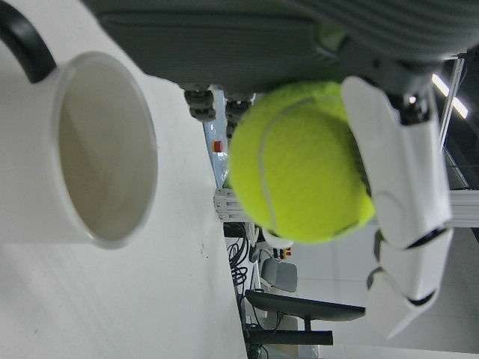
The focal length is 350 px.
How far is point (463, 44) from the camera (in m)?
0.061
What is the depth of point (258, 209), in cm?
11.0
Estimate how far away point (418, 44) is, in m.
0.059
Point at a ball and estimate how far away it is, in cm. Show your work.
Location: (299, 164)
Endpoints: (272, 91), (316, 242)
Span in the image = √((316 - 272)² + (242 - 91)²) = 157 px
Actual span ≈ 4.7 cm
Depth = focal length × actual span / span in the image = 350 × 4.7 / 157 = 10.5 cm
